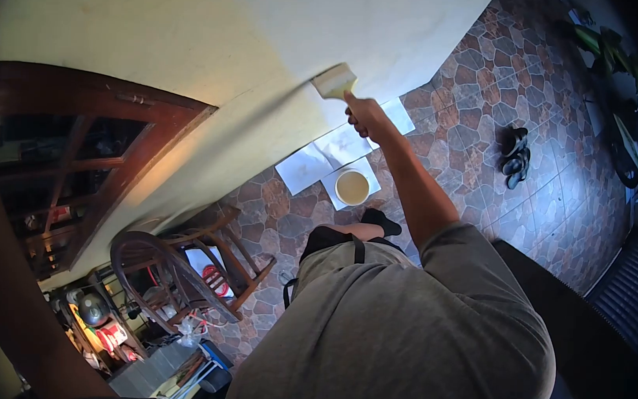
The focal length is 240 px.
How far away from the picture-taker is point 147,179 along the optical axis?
536 millimetres

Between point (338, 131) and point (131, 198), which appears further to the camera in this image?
point (338, 131)

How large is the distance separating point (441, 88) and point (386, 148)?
117.4cm

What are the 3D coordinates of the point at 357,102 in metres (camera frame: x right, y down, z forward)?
(0.079, -0.193, 0.453)

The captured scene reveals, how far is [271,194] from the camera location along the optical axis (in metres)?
1.50

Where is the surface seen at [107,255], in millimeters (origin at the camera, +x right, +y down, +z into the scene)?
(-1077, 288, 851)

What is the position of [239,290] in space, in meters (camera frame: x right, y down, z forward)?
(-0.390, 0.453, 1.097)

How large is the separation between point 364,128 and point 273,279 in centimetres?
139.6

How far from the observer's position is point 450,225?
34.8 centimetres

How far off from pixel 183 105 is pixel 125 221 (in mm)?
660

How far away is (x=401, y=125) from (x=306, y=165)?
61.3 cm

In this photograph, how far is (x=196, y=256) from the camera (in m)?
1.16

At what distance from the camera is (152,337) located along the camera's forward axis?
1139 mm

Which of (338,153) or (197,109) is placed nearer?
(197,109)

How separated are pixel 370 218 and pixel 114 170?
129.2 cm

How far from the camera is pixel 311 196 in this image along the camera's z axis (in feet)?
4.79

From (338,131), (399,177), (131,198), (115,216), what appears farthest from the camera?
(338,131)

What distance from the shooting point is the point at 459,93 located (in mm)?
1212

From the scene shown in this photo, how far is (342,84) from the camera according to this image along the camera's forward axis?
1.670 ft

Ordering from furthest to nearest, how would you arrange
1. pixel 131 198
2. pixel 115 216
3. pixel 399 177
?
pixel 115 216 → pixel 131 198 → pixel 399 177

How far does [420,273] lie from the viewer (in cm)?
32.2

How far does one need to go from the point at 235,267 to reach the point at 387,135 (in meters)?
1.02

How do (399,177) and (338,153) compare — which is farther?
(338,153)
